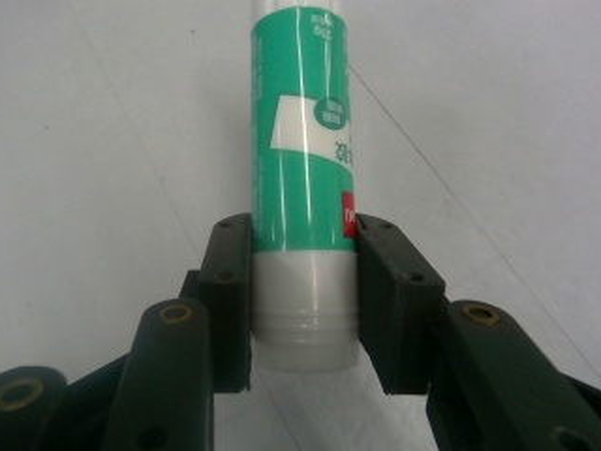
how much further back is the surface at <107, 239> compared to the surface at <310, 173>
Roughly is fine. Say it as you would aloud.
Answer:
eight centimetres
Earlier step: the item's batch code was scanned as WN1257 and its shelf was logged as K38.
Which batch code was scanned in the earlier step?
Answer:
The batch code scanned was WN1257.
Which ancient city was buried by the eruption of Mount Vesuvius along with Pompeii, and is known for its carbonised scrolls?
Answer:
Herculaneum was buried along with Pompeii and is known for its carbonised scrolls.
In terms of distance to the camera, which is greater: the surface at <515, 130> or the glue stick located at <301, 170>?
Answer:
the surface at <515, 130>
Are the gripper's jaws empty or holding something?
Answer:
The jaws are holding something between them.
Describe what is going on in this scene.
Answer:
A gripper with two dark jaws is holding a glue stick with a green label and a white end. Behind it is a plain pale grey surface with a few thin dark lines.
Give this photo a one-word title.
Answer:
Glue
